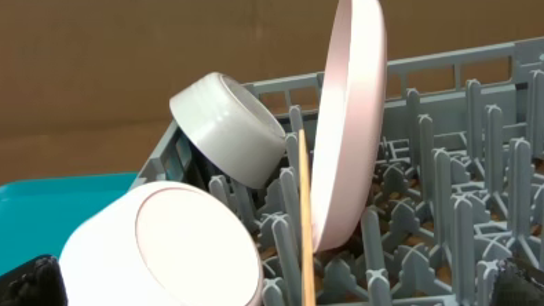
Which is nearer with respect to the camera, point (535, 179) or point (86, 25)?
point (535, 179)

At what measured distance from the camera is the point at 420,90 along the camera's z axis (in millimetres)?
599

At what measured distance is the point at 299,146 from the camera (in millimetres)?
351

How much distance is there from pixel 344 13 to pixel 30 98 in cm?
62.2

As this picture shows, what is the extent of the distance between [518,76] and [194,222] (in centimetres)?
34.1

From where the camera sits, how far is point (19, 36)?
2.251 ft

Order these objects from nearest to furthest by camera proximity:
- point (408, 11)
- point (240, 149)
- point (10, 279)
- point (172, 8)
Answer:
point (10, 279) → point (240, 149) → point (408, 11) → point (172, 8)

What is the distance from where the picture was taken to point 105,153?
0.645m

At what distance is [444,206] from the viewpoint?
1.055 ft

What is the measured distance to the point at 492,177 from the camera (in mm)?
370

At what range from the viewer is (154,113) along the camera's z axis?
0.708 meters

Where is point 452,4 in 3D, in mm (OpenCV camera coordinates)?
(224, -183, 536)

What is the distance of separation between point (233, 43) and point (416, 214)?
0.368m

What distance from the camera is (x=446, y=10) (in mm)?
540

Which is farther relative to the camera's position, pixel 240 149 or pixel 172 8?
pixel 172 8

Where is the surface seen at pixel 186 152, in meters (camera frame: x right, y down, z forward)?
(-0.076, -0.001, 0.400)

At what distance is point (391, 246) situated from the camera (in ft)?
1.159

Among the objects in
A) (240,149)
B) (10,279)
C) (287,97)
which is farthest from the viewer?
(287,97)

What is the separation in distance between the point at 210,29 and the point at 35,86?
334 mm

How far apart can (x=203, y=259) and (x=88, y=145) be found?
19.72 inches

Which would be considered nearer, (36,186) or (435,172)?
(435,172)

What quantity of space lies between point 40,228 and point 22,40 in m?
0.352

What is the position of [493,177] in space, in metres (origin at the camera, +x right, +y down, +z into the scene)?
(0.184, 0.020, 0.370)
